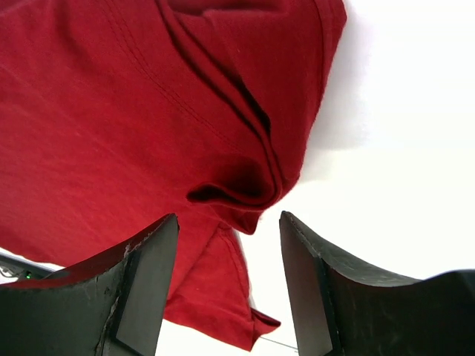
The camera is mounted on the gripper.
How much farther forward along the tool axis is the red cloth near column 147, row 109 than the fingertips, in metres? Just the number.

0.053

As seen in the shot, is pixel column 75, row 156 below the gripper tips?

no

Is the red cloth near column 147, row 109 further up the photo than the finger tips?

yes

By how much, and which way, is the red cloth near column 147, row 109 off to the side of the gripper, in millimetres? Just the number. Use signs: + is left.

45

